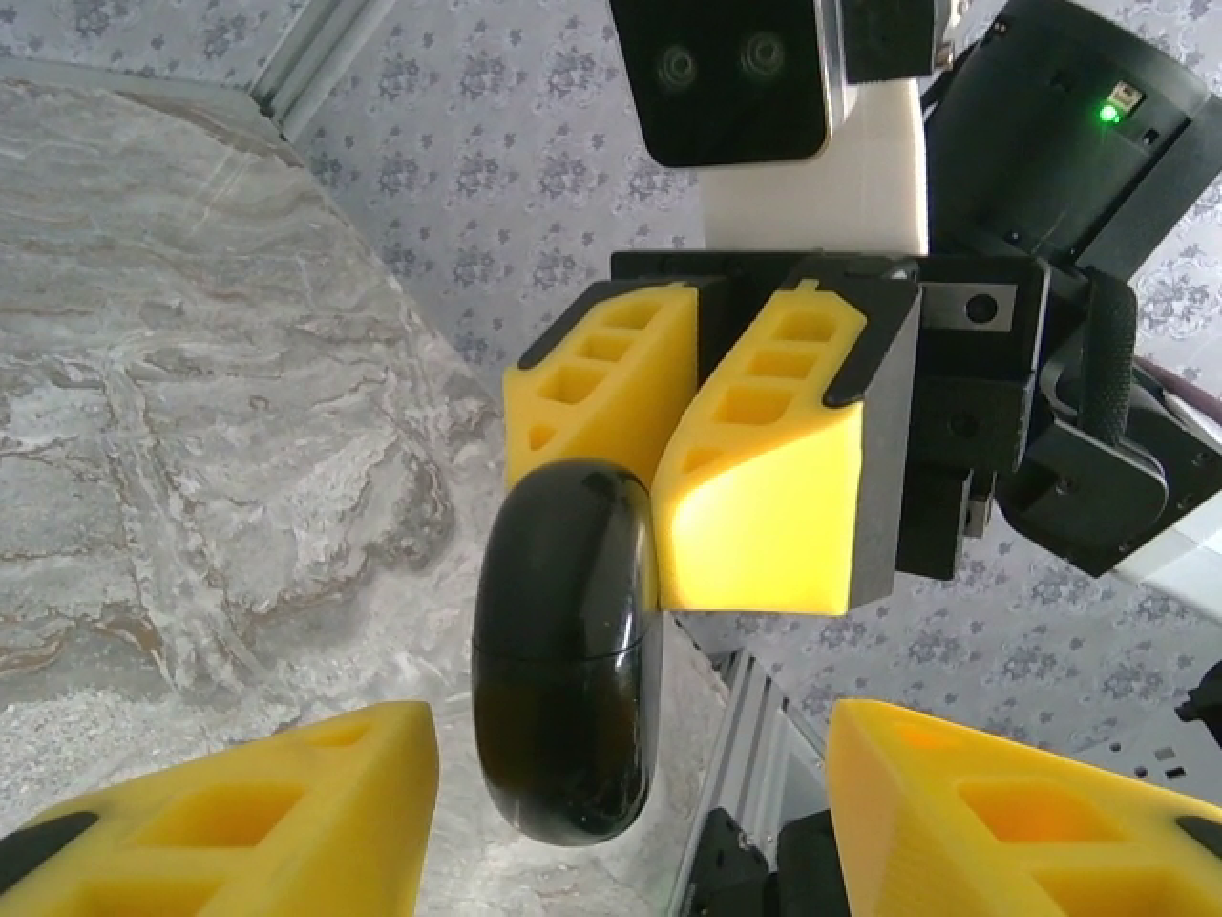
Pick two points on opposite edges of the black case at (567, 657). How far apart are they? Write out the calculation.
True size ≈ 4.6 cm
Edge pixels: (567, 461), (567, 845)
Size in pixels = 845 - 461 = 384 px
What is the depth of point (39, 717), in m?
0.307
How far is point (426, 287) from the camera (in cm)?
77.3
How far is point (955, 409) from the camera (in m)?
0.152
